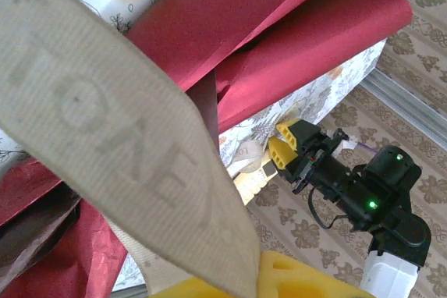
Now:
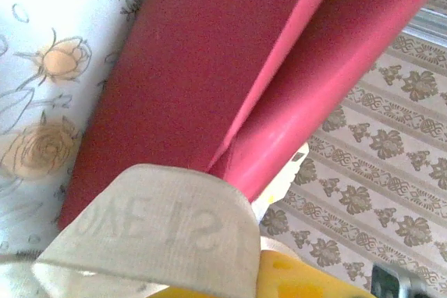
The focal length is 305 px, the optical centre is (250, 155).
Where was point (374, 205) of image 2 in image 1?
[321, 245]
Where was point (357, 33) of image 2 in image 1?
out of view
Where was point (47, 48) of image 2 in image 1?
out of view
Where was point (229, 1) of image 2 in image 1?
out of view
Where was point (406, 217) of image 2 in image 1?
[346, 263]
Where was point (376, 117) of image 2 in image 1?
hidden
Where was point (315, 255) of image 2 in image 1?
hidden
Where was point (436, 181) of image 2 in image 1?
hidden
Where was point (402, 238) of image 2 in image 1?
hidden
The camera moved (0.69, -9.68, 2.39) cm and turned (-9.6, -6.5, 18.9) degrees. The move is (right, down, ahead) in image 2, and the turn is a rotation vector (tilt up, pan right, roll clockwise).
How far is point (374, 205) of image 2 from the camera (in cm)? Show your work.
Same point in image 1: (321, 245)
Lens distortion: small
Without the rotation = (321, 245) rotated by (9.6, 6.5, -18.9) degrees = (373, 161)
Parallax in y = 161 − 205 = -44 px
Pixels from centre = 161 − 155 = 6 px
Depth = (focal length × move down − pixels from centre × move ahead) ÷ parallax = (305 × (-9.68) − 6 × 2.39) ÷ (-44) = (-2952.4 − 14.34) ÷ (-44) = -2966.74 ÷ (-44) = 67.4 cm
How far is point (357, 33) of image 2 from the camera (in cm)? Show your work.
Same point in image 1: out of view, so can't triangulate
Estimated depth ≈ 14.0 cm
